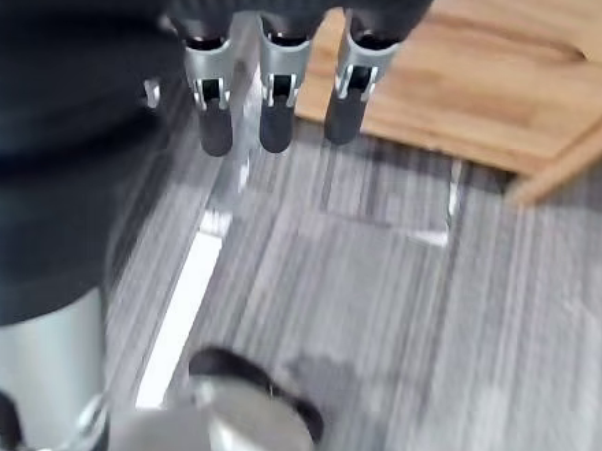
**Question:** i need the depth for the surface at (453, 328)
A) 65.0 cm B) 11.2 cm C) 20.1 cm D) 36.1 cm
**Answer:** A

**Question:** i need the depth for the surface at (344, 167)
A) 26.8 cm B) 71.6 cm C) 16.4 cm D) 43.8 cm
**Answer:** B

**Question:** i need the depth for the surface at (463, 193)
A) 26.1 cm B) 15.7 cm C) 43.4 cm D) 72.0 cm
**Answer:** D

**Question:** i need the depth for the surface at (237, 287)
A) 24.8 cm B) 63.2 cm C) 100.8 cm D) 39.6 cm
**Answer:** B

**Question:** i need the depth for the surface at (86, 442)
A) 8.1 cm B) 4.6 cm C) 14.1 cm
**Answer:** A

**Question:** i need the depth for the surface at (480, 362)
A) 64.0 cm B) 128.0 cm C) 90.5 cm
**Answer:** A

